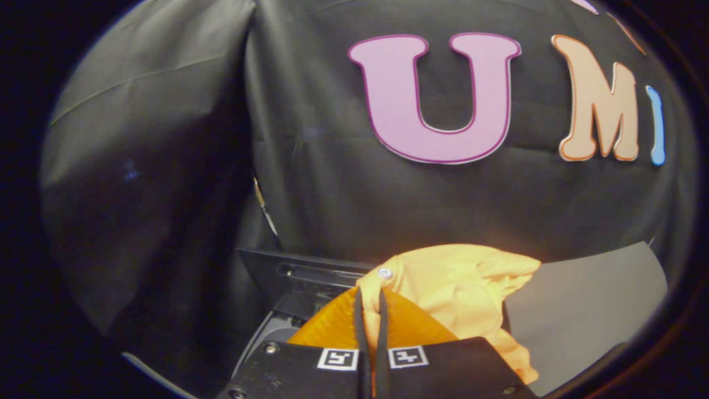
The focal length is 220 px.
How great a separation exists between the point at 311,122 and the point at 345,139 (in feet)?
0.29

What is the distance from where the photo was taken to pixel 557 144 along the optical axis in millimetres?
301

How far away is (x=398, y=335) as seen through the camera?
0.269ft

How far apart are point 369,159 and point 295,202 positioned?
21.4cm

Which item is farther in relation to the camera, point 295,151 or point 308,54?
point 295,151

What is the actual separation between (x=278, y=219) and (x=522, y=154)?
0.58 metres

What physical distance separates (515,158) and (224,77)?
2.007 ft

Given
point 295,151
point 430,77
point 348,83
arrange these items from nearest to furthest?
1. point 430,77
2. point 348,83
3. point 295,151

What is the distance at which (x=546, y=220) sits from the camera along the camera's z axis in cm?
39.6

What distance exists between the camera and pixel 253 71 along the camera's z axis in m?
0.36

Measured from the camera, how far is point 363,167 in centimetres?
51.0

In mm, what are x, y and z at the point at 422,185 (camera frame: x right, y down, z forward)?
(152, -36, 485)

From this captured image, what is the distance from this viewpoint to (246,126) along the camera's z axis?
1.387 feet

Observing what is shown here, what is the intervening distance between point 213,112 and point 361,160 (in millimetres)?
341

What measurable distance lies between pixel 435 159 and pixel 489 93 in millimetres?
195

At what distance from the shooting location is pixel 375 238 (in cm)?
59.0

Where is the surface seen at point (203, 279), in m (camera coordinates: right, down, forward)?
(-0.335, 0.199, 0.382)

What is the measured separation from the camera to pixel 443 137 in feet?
1.34

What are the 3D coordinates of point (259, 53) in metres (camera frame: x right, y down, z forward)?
(-0.212, -0.352, 0.345)

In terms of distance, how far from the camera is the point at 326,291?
1.033ft

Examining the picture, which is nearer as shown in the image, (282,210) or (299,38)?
(299,38)

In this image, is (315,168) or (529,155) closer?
(529,155)

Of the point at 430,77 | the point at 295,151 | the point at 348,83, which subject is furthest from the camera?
the point at 295,151
